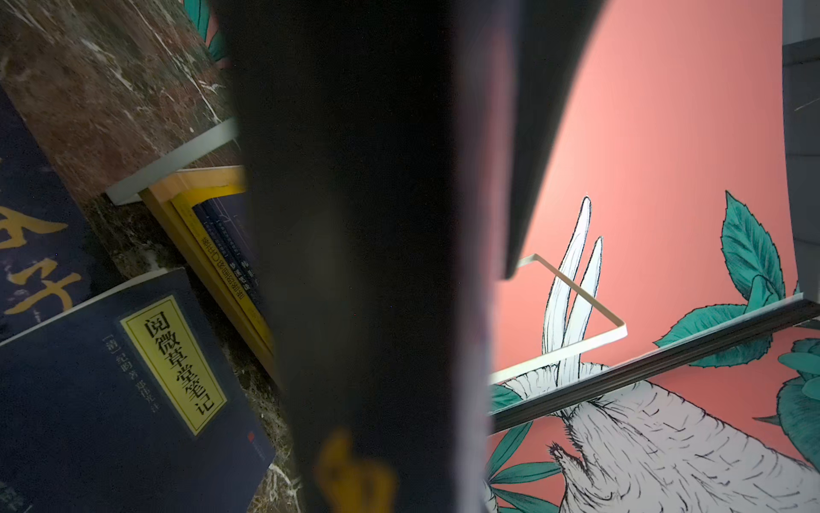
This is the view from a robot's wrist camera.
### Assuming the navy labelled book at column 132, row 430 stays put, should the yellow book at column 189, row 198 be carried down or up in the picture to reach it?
down

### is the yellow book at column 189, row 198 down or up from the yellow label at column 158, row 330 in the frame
up

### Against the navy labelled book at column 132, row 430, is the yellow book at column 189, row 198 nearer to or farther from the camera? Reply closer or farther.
farther

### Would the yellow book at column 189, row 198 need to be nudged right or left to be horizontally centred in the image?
right

